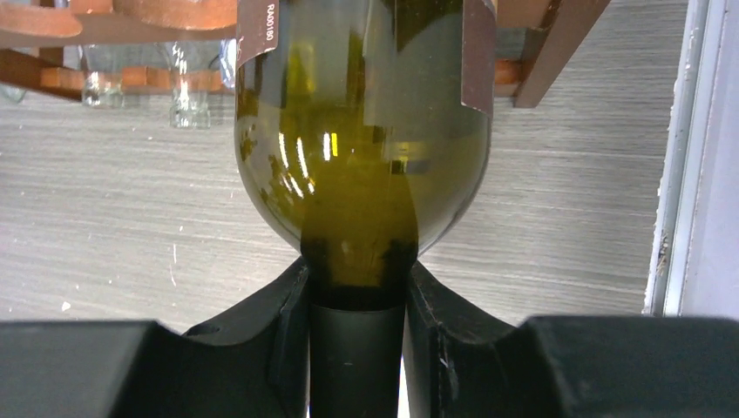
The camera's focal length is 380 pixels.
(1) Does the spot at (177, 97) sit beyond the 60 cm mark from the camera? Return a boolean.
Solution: False
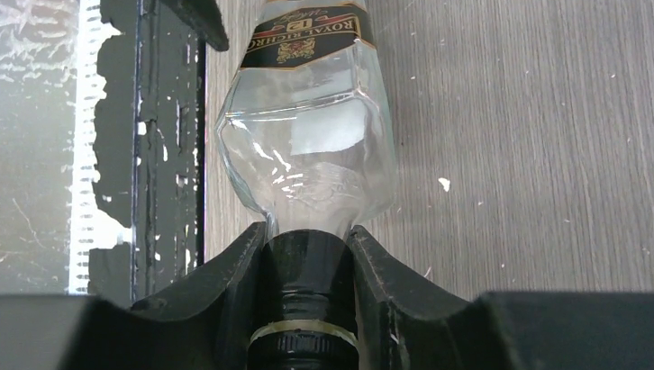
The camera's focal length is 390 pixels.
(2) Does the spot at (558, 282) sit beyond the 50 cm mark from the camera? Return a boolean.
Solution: False
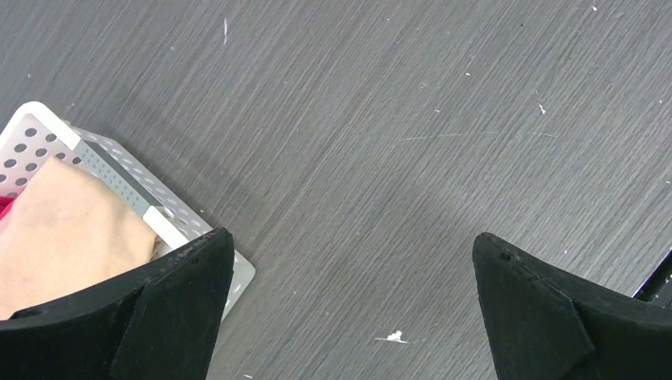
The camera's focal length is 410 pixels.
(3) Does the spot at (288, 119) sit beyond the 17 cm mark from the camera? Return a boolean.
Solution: True
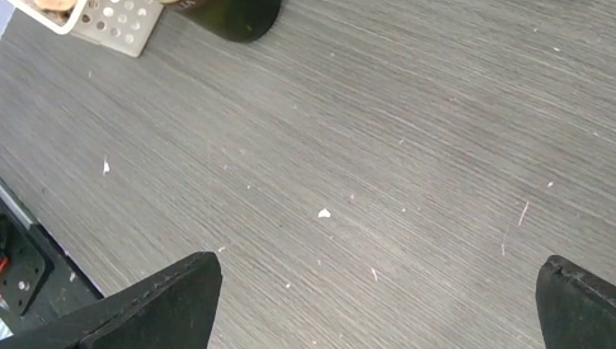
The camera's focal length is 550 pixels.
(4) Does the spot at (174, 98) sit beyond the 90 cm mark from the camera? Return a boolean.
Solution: False
